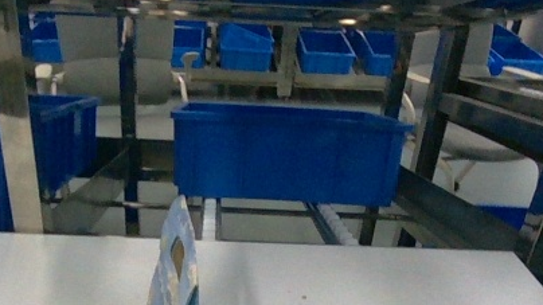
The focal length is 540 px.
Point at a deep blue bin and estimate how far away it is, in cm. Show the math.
Location: (235, 151)
Edge pixels: (175, 148), (399, 159)
Size in pixels = √((399 - 175)² + (159 - 148)²) = 224 px
Actual size ≈ 43.7 cm
Depth = focal length × actual size / size in pixels = 540 × 43.7 / 224 = 105.3 cm
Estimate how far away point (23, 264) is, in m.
0.619
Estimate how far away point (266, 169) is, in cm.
106.0
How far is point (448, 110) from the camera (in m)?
1.196
